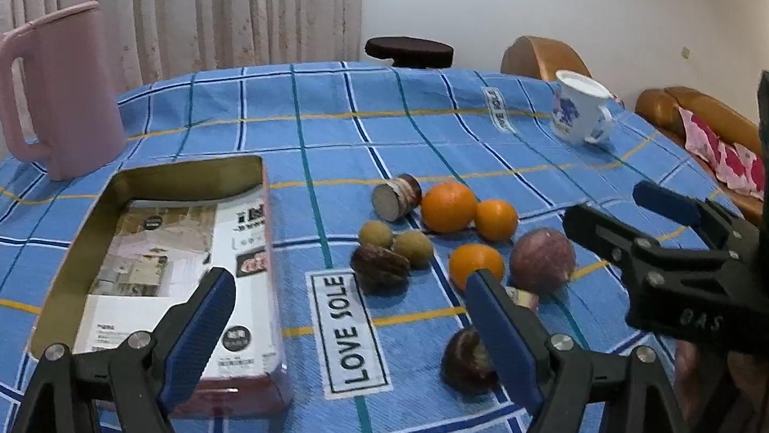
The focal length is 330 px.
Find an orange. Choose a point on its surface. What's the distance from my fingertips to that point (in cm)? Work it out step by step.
Where the fingertips would meet: at (347, 268), depth ≈ 13.1 cm
Orange: at (448, 208), depth ≈ 25.3 cm
Ahead = object depth - fingertip depth = 25.3 - 13.1 = 12.2 cm
Right of the fingertips ≈ 7.9 cm
Down from the fingertips ≈ -1.4 cm
Straight-line distance = √(ahead² + right² + down²) = √(12.2² + 7.9² + (-1.4)²) = 14.6 cm
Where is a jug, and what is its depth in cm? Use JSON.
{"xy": [85, 128], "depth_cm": 31.7}
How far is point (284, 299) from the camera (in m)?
0.208
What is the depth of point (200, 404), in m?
0.123
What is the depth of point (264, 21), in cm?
145.5
